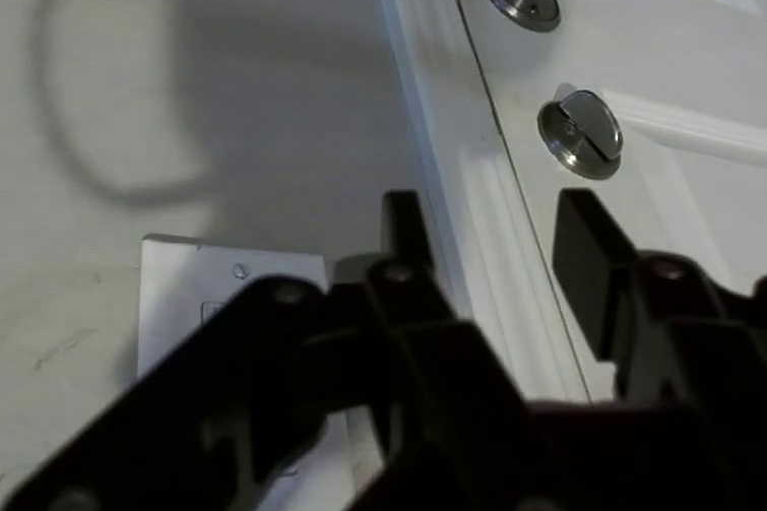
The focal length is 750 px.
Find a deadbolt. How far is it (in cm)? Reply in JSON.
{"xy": [581, 133], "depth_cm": 48.0}
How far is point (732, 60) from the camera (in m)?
0.679
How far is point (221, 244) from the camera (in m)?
0.317
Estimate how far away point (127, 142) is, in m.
0.326
